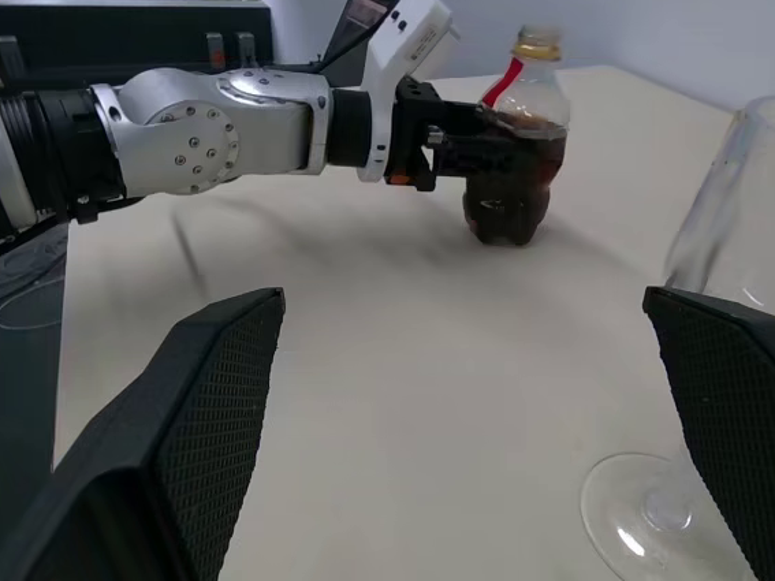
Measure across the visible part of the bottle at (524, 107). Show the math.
Actual size ≈ 14.5 cm
Edge pixels: (502, 243), (538, 28)
Size in the image = √((538 − 502)² + (243 − 28)²) = 218 px
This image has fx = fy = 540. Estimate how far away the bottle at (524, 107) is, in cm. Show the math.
Distance = focal length × actual size / size in the image = 540 × 14.5 / 218 = 35.9 cm
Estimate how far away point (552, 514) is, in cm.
21.6
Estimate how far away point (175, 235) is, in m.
0.369
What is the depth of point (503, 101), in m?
0.348
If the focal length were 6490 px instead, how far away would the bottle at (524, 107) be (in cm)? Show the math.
Distance = focal length × actual size / size in the image = 6490 × 14.5 / 218 = 431.7 cm
